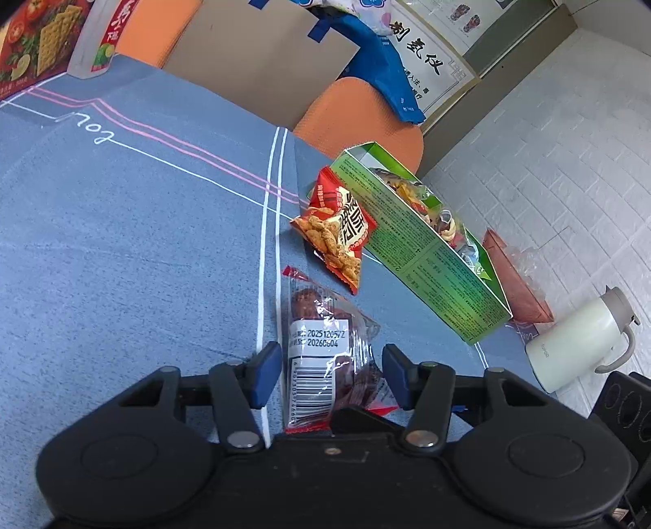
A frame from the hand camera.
camera to the green box located at 423,260 distance pls
Measure in cm. Roughly is fine. Leave out the unit.
Answer: 32
Camera-to-white kettle located at 582,342 range? Measure in cm. Roughly is fine. Leave out the unit.
Answer: 44
Looking at this photo, would you say point 279,519 is nearer to the camera than the red snack bag located at 337,232? Reply YES or NO.
Answer: YES
How far off is the white kettle located at 582,342 from the green box located at 423,260? Measure in cm. Roughly is fine. Leave out the unit.
Answer: 43
Let me know the depth of point 209,210. Measure in cm. Roughly is fine. Leave out the unit.
Answer: 21
Find the depth of point 248,250. Measure in cm. Roughly is fine. Leave out the unit.
Answer: 21
